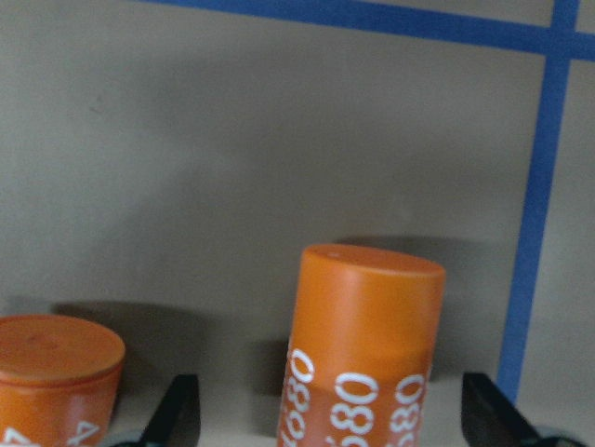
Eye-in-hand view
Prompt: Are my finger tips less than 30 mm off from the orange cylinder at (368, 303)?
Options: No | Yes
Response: No

